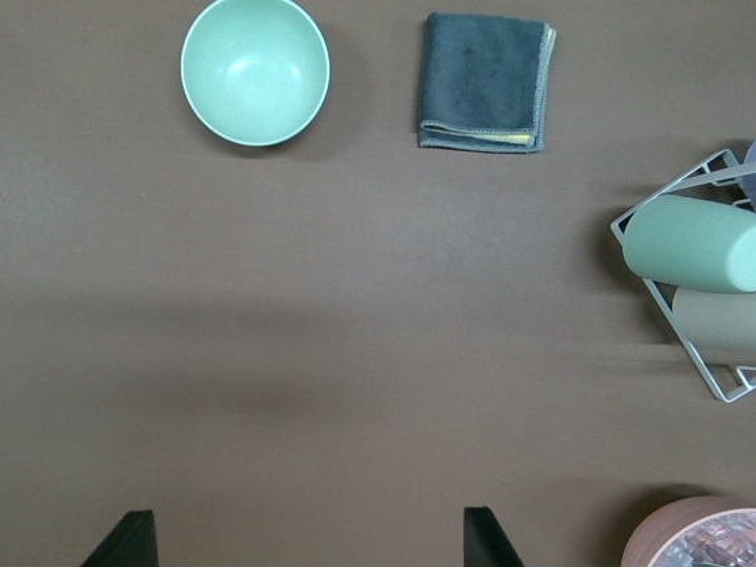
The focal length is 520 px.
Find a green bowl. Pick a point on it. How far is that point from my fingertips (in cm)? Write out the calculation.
Where the fingertips would meet: at (311, 516), depth ≈ 16.4 cm
Green bowl: at (254, 54), depth ≈ 50.7 cm
Forward = object depth - fingertip depth = 50.7 - 16.4 = 34.3 cm
Right of the fingertips ≈ -7.9 cm
Down from the fingertips ≈ -32.5 cm
Distance = sqrt(forward^2 + right^2 + down^2) = sqrt(34.3^2 + (-7.9)^2 + (-32.5)^2) = 47.9 cm
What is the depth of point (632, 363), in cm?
54.8
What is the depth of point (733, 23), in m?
0.507
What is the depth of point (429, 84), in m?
0.506
